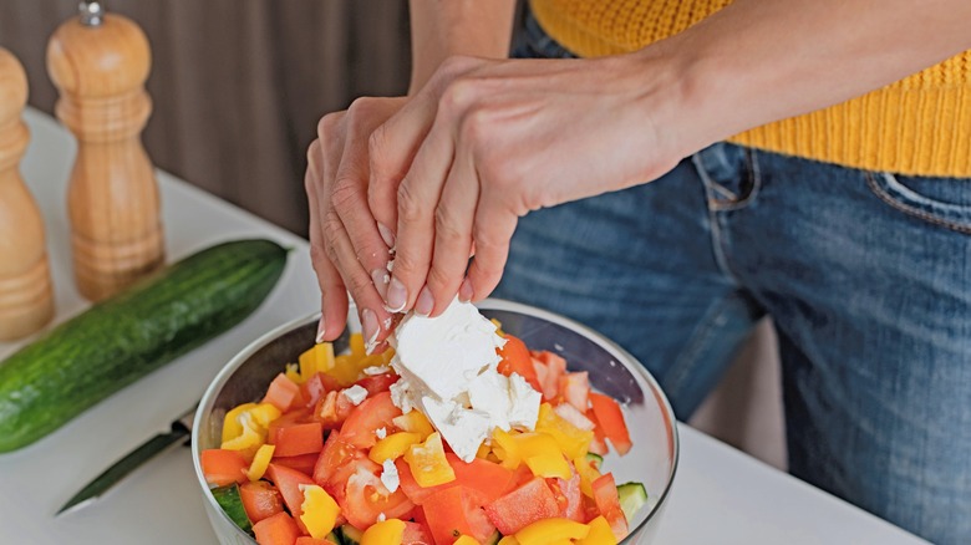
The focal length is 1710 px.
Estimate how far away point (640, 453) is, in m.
0.86
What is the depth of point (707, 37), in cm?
73.5
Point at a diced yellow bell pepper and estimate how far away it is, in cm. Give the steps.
Location: (564, 432)
Edge pixels: (539, 412), (586, 451)
Span in the image = √((586 − 539)² + (451 − 412)²) = 61 px
Real span ≈ 2.9 cm
Distance = focal length × real span ÷ span in the image = 1710 × 2.9 ÷ 61 = 81.3 cm
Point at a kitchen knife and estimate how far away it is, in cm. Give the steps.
Location: (132, 462)
Edge pixels: (55, 514), (194, 414)
Span in the image = √((194 − 55)² + (514 − 414)²) = 171 px
Real span ≈ 9.0 cm
Distance = focal length × real span ÷ span in the image = 1710 × 9.0 ÷ 171 = 90.0 cm
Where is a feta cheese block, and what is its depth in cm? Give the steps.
Location: (459, 378)
Edge pixels: (405, 316), (506, 429)
Span in the image = √((506 − 405)² + (429 − 316)²) = 152 px
Real span ≈ 7.1 cm
Distance = focal length × real span ÷ span in the image = 1710 × 7.1 ÷ 152 = 79.9 cm
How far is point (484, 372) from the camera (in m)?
0.81
